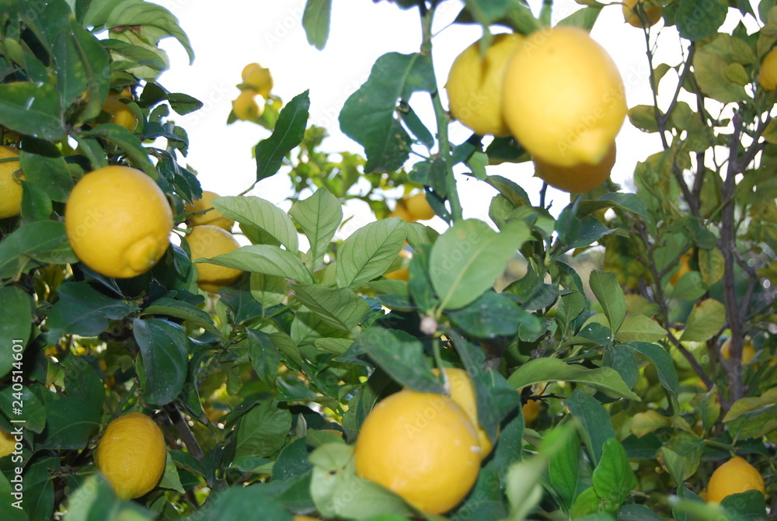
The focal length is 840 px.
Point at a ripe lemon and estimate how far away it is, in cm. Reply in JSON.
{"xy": [564, 98], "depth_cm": 48.4}
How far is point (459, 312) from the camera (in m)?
0.51
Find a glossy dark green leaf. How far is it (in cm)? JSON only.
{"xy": [381, 107], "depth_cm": 54.6}
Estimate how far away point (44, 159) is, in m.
0.67
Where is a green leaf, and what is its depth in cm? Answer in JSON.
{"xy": [571, 375], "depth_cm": 62.1}
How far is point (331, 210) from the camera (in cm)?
80.4
